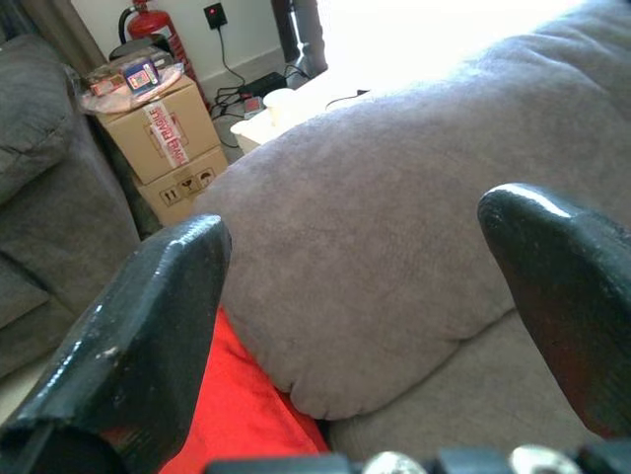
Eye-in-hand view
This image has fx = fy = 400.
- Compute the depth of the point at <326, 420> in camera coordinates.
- ~13.4 in
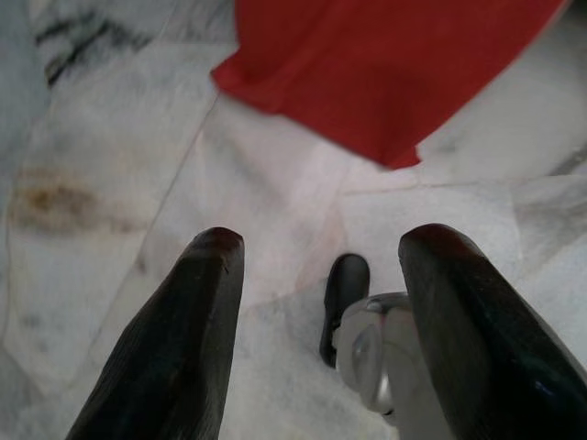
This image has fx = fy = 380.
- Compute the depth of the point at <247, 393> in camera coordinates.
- ~25.2 in
